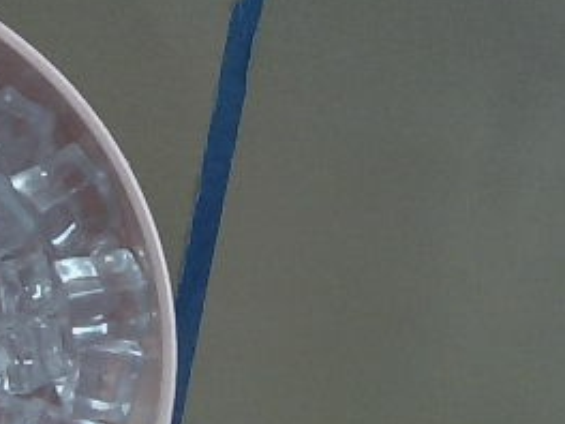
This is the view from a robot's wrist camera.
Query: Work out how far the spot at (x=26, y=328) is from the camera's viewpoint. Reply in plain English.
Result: Roughly 11.3in from the viewpoint.
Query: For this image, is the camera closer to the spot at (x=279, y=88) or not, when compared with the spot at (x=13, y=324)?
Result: no
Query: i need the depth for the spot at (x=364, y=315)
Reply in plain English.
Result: Estimated at 13.6in.
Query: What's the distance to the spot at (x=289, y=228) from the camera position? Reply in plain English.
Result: Looks like 13.5in.
